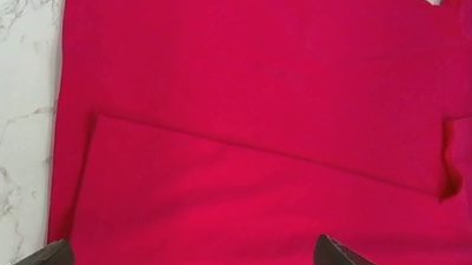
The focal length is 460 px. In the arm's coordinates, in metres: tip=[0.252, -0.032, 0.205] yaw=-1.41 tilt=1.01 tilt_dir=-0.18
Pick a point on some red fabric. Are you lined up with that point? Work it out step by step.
Red fabric: at (303, 99)
Going straight down, the gripper lands at: (61, 227)
Gap right in the image ≈ 0.217 m
Gap up in the image ≈ 0.114 m
Image right, in the arm's axes = (cos(yaw), sin(yaw)) = (cos(-1.41), sin(-1.41)) = (0.160, -0.987)
Image up, in the arm's axes = (-sin(yaw), cos(yaw)) = (0.987, 0.160)
Move = gap right × image right + gap up × image up = 0.217 × (0.160, -0.987) + 0.114 × (0.987, 0.160) = (0.147, -0.196) m
New position = tip + move = (0.252, -0.032) + (0.147, -0.196) = (0.399, -0.228) m
Distance to move = √(0.147² + (-0.196)²) = 0.245 m
Lined up (within 0.02 m)? 0.245 ≥ 0.02, so no
